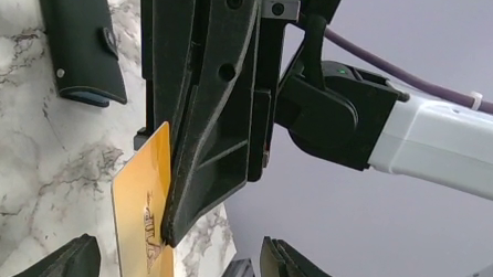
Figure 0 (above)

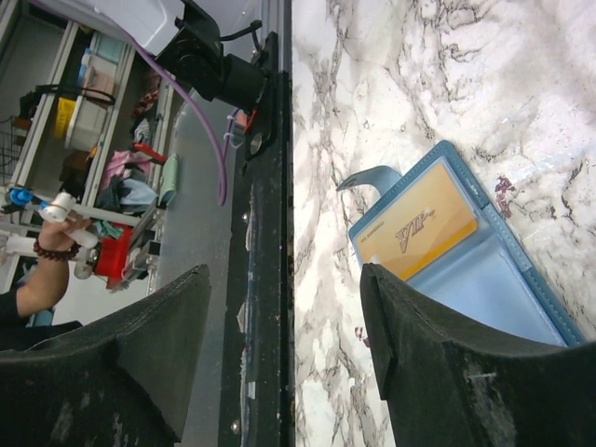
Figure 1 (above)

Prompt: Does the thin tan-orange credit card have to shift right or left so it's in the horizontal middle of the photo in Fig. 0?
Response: right

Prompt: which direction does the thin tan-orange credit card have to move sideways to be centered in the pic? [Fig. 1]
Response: left

